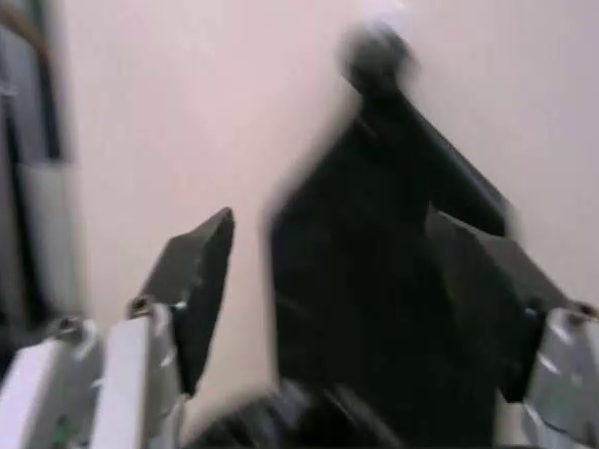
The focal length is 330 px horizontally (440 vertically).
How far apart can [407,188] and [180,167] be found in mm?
370

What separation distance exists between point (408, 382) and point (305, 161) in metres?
0.257

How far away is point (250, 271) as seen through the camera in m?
0.529

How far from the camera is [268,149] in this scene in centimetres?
49.2

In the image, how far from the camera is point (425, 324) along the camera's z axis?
0.399 m

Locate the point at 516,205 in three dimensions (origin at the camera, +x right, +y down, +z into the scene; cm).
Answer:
(24.6, -1.7, 37.8)

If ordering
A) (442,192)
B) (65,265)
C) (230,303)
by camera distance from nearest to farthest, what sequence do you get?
(442,192) < (230,303) < (65,265)

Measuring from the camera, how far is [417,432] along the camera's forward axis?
420 mm

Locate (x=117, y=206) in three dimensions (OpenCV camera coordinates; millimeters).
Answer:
(-352, -27, 632)

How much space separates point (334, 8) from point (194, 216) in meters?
0.327

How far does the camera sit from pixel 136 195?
23.98 inches

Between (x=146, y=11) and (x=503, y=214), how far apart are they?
57.2cm

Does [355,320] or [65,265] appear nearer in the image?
[355,320]

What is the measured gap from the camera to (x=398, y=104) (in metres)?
0.389

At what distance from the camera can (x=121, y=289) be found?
25.84 inches

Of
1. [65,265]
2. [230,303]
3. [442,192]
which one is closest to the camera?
[442,192]

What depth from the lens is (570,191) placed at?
35.6cm

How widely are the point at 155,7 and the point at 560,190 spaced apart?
603 mm

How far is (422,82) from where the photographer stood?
40.3cm

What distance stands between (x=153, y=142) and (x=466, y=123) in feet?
1.612

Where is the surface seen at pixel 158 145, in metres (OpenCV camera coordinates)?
(-0.247, -0.103, 0.574)

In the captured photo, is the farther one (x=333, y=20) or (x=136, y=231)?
(x=136, y=231)

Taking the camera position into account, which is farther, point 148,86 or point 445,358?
point 148,86
